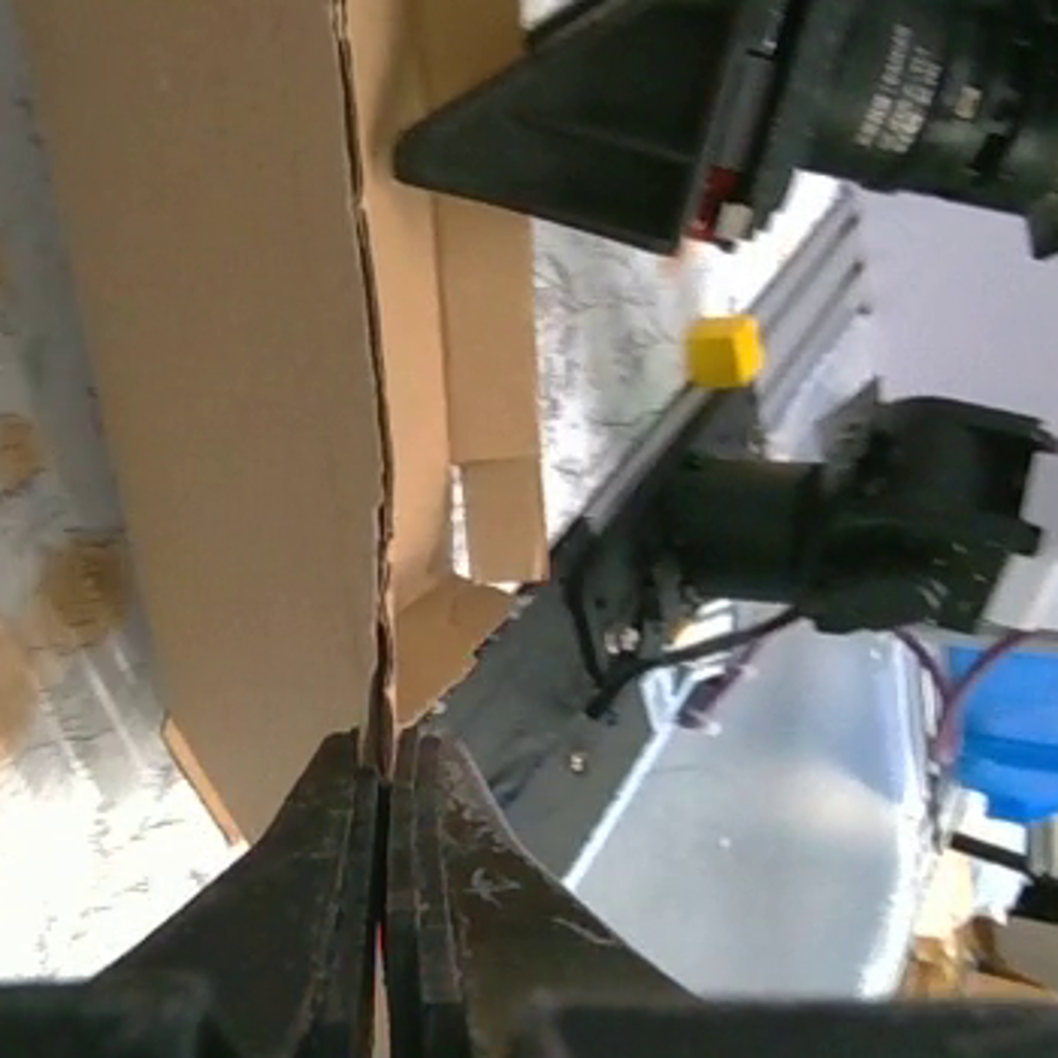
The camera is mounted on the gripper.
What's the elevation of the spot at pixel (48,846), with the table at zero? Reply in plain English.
The spot at pixel (48,846) is 0.0 cm above the table.
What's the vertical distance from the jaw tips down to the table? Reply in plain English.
The tool tip's height over the table is 16.5 cm.
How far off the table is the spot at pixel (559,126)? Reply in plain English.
The spot at pixel (559,126) is 8.1 cm above the table.
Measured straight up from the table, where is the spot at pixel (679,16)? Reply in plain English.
Relative to the table, the height of the spot at pixel (679,16) is 11.1 cm.
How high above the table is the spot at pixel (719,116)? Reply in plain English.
The spot at pixel (719,116) is 11.9 cm above the table.
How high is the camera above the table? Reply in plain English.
The lens's height over the table is 25.0 cm.
